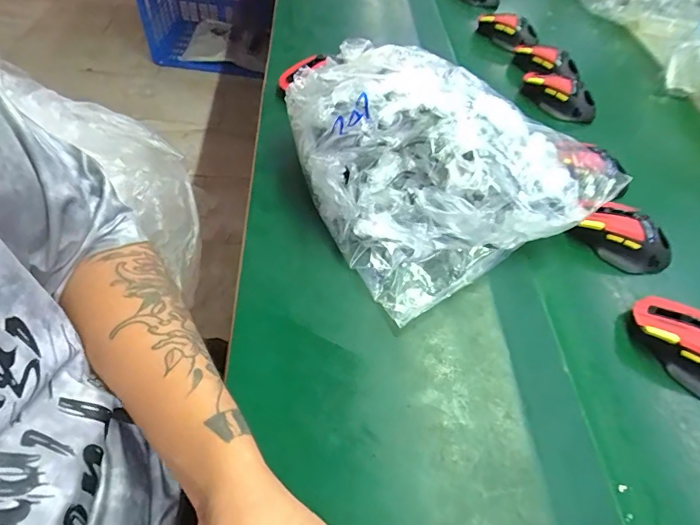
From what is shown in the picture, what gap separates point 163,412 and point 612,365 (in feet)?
1.245

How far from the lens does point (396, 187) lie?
1.406ft

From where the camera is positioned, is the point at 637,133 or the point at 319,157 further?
the point at 637,133

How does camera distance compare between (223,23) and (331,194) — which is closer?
(331,194)

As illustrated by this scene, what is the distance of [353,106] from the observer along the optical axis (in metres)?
0.415

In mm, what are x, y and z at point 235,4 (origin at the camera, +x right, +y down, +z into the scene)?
(-529, -1188, 1931)

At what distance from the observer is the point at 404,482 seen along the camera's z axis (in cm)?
31.4

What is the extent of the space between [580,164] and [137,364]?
1.483ft

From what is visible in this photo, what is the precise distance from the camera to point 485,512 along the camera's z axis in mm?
303

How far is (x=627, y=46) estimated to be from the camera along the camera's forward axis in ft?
2.582

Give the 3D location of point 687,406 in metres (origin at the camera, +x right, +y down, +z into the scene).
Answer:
(0.295, 0.126, 0.367)

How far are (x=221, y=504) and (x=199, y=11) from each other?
2.082 metres

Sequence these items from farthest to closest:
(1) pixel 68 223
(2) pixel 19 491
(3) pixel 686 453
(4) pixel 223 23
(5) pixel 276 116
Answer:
(4) pixel 223 23, (5) pixel 276 116, (3) pixel 686 453, (1) pixel 68 223, (2) pixel 19 491

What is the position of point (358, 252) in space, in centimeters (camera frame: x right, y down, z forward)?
(0.9, -1.0, 42.4)

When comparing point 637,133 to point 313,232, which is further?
point 637,133

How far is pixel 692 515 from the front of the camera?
313 mm

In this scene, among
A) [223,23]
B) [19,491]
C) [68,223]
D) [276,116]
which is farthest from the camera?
[223,23]

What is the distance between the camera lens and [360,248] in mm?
422

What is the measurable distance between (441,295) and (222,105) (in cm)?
154.6

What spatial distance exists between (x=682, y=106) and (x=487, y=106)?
0.455 m

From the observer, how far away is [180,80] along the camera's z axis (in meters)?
1.715

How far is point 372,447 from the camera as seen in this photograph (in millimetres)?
327

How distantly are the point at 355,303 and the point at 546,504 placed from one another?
21.9 cm
